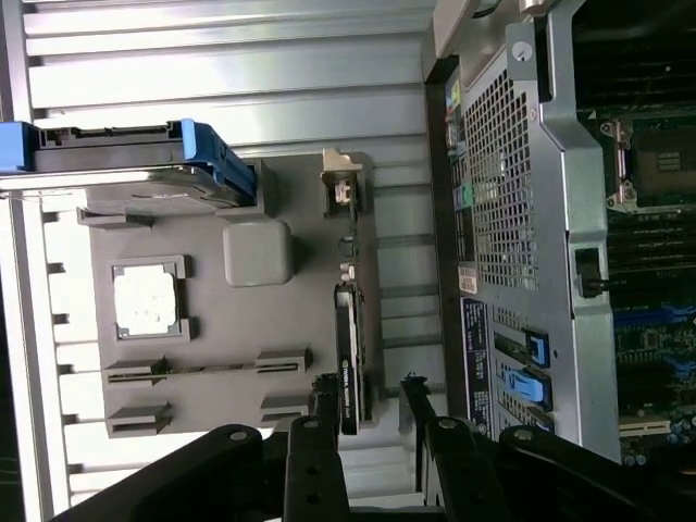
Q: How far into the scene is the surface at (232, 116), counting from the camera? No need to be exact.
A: About 0.33 metres from the camera.
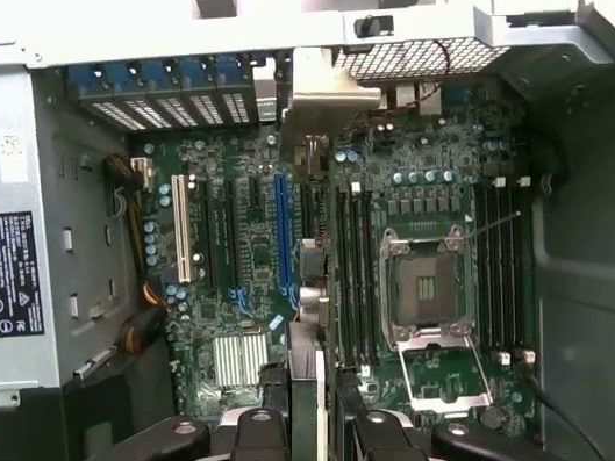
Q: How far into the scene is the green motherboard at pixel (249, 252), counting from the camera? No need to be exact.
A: About 0.38 metres from the camera.
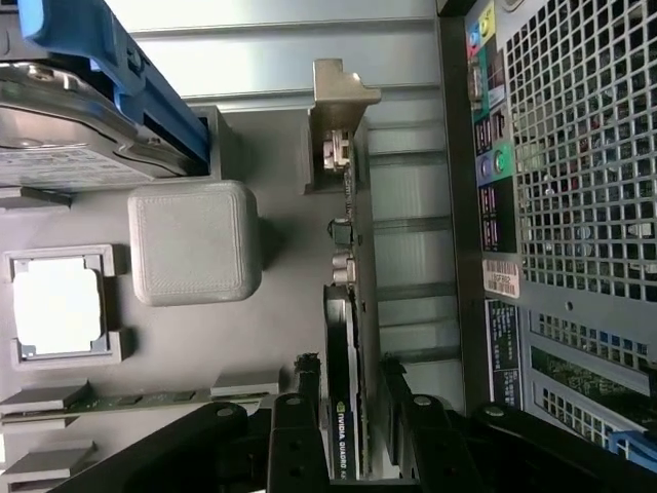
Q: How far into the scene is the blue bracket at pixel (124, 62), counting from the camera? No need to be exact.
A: About 0.10 metres from the camera.
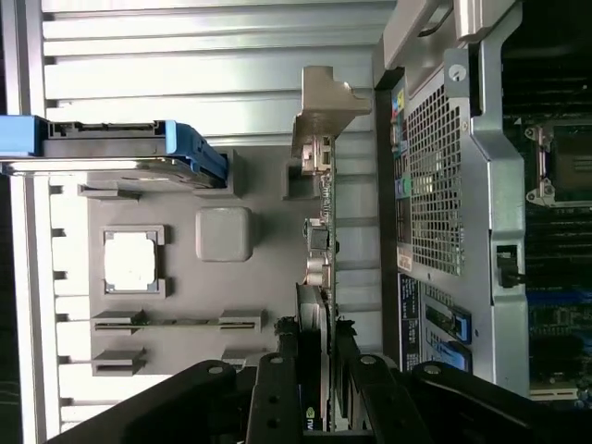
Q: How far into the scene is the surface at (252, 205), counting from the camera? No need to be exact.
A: About 0.33 metres from the camera.
